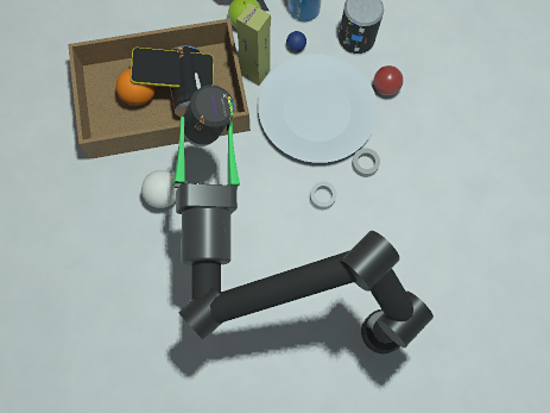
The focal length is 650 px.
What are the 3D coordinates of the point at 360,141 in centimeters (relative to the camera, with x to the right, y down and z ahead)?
(15.9, -12.1, 119.2)

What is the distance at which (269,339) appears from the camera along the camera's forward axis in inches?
43.65

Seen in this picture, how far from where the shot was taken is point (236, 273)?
114.0 cm

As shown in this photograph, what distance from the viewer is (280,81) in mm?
1231

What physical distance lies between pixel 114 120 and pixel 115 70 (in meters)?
0.105

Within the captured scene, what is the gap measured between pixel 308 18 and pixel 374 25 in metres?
0.158

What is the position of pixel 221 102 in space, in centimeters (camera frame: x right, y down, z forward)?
(-7.9, -15.3, 95.2)

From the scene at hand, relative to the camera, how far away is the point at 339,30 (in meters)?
1.279

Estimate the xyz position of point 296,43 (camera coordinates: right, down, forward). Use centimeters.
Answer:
(4.1, -31.3, 123.0)

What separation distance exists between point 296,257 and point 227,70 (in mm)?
389

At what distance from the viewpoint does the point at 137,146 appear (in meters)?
1.184

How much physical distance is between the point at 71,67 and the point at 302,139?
439mm

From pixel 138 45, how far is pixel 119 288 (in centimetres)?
45.2

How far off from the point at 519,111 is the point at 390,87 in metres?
0.265

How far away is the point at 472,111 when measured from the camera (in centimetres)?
123.3

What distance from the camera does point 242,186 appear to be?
118.4cm

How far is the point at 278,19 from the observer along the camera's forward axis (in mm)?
1284

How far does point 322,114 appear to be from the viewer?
1222 mm
